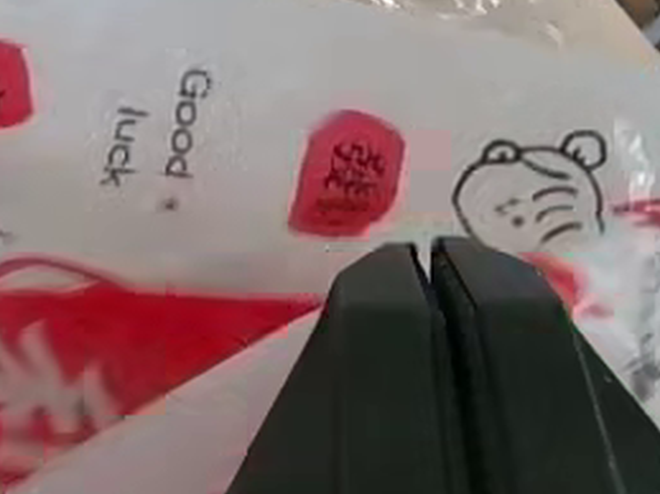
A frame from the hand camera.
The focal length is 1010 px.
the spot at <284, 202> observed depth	14.1 centimetres
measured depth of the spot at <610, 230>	12.7 centimetres
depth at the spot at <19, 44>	16.6 centimetres
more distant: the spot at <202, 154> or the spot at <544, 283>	The spot at <202, 154>
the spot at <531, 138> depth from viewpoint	13.6 centimetres
